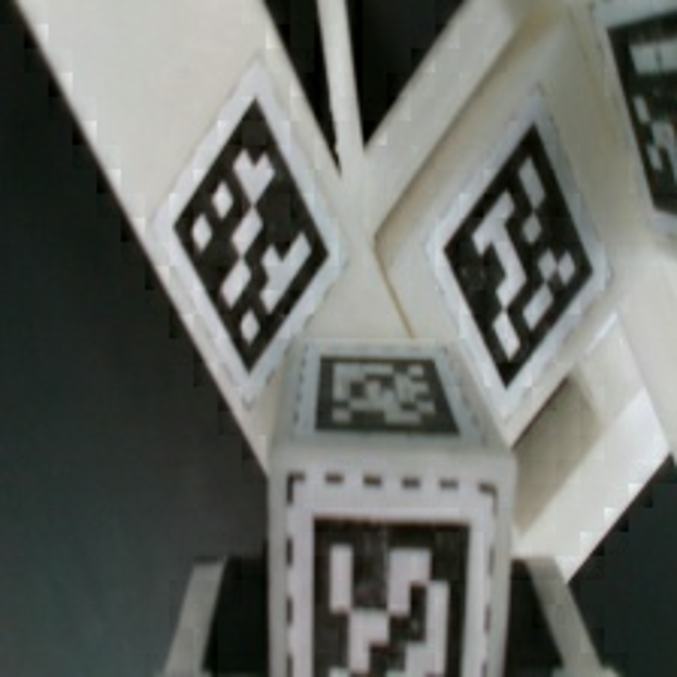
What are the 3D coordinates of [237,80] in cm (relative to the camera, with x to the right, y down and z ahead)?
(-1.8, -2.4, 8.2)

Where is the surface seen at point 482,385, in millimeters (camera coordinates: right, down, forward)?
(27, 6, 93)

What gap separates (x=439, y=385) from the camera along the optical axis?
70 millimetres

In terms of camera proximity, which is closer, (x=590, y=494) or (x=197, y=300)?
(x=197, y=300)

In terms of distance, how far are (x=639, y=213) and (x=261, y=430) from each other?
0.243 ft

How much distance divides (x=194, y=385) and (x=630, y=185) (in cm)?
15.7

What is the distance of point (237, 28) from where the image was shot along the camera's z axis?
81 mm

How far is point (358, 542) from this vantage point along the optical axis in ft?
0.190

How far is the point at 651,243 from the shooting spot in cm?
8.8

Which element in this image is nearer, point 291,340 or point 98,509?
point 291,340

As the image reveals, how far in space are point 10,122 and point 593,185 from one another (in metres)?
0.192

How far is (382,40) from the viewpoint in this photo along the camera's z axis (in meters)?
0.175

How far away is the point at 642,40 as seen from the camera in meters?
0.071

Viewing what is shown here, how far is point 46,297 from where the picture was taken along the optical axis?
0.186m

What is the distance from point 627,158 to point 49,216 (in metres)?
0.188

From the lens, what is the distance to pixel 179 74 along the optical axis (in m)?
0.081

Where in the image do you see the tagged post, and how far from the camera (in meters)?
(382, 485), 0.057 meters

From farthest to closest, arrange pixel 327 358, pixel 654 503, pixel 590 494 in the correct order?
pixel 654 503, pixel 590 494, pixel 327 358
